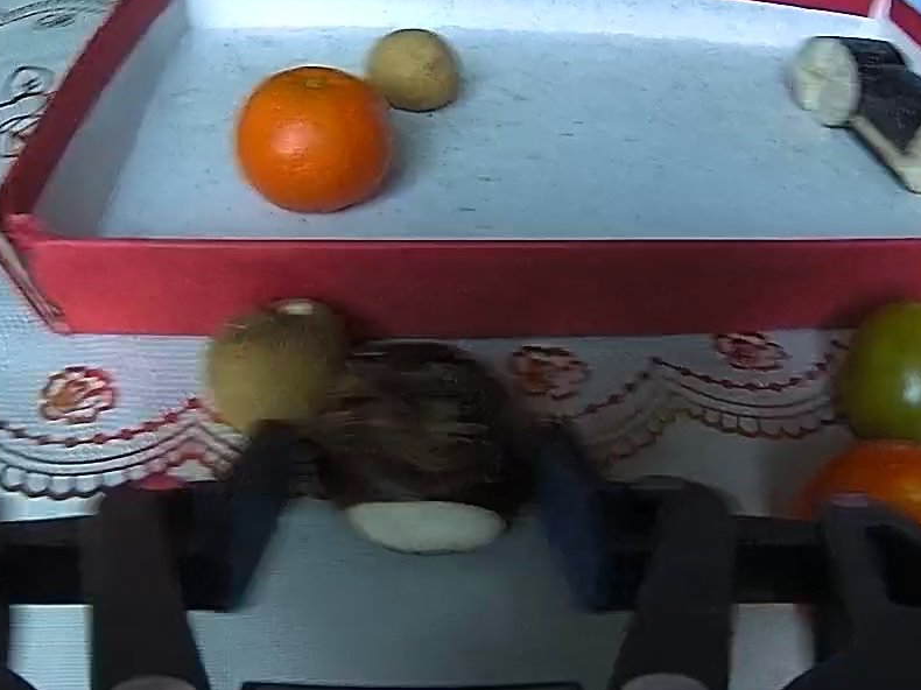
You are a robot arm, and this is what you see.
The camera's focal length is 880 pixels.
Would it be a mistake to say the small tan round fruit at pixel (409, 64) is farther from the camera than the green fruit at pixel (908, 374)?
no
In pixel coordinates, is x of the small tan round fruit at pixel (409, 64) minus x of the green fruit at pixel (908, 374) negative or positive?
negative
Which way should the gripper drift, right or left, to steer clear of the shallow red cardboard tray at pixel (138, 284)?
right
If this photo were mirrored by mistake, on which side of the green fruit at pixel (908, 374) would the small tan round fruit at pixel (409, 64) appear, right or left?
right
